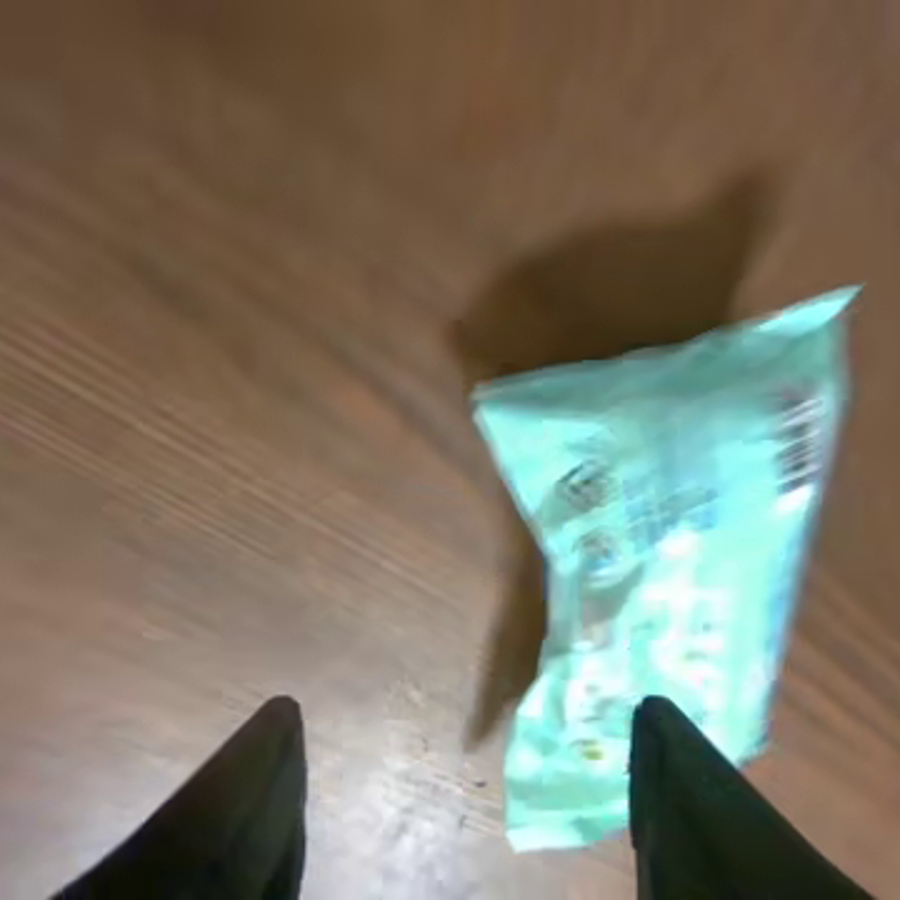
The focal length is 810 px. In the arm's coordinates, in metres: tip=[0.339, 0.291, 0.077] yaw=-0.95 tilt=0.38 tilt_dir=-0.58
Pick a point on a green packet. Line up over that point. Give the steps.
Green packet: at (676, 576)
Going straight down, the gripper lands at: (314, 500)
Gap right in the image: about 0.066 m
Gap up in the image: about -0.012 m
Image right, in the arm's axes = (cos(yaw), sin(yaw)) = (cos(-0.95), sin(-0.95)) = (0.582, -0.813)
Image up, in the arm's axes = (-sin(yaw), cos(yaw)) = (0.813, 0.582)
Move = gap right * image right + gap up * image up = 0.066 * (0.582, -0.813) + (-0.012) * (0.813, 0.582) = (0.029, -0.061) m
Goal = tip + move = (0.339, 0.291) + (0.029, -0.061) = (0.368, 0.230) m
Length of the move = sqrt(0.029^2 + (-0.061)^2) = 0.068 m
Lined up already (within 0.02 m)? 0.068 >= 0.02, so no
